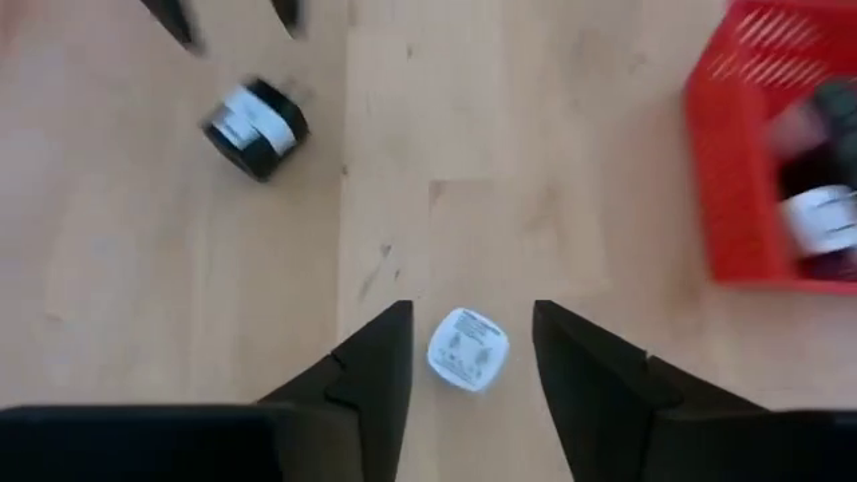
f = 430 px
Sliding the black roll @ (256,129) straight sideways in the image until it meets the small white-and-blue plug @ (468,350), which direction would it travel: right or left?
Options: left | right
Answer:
right
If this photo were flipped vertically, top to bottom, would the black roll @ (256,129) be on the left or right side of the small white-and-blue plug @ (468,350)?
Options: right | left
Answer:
left
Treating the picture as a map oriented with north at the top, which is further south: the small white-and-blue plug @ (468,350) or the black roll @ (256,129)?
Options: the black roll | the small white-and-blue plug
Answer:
the small white-and-blue plug
